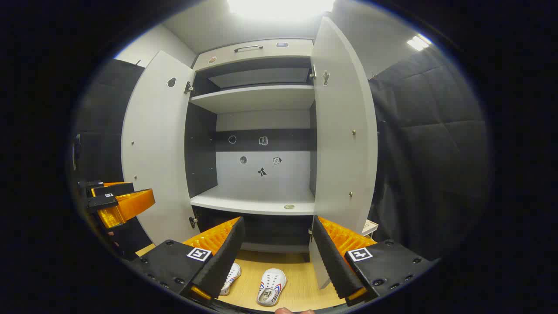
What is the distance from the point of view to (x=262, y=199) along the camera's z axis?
1.640 ft

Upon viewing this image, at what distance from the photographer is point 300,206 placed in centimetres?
43.7

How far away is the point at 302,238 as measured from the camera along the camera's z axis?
18.46 inches

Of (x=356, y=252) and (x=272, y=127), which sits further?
(x=272, y=127)

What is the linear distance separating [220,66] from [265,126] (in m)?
0.389

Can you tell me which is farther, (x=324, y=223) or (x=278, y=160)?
(x=278, y=160)

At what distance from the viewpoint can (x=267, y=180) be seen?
0.687m

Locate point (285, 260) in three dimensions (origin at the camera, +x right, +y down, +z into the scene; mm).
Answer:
(25, 483, 449)

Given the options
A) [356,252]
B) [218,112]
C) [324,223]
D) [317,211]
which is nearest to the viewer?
[356,252]

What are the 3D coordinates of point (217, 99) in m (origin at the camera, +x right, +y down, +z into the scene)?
(-0.238, -0.266, 0.449)

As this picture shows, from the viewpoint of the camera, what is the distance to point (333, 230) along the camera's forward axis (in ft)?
0.351

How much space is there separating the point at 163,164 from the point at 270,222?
0.529 metres

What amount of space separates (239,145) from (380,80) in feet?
3.821

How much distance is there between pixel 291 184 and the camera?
2.249ft

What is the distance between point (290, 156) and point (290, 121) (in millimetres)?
200

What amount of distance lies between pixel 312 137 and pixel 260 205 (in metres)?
0.393

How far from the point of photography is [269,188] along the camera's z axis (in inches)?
25.74

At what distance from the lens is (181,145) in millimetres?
397

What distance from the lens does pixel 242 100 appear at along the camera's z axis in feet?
1.615

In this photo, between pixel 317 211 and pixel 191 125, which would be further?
pixel 191 125

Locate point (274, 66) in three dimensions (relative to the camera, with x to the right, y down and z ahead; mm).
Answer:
(-21, -428, 440)

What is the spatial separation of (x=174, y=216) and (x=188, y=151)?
0.913ft

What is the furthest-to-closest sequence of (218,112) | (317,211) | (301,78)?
(218,112), (301,78), (317,211)
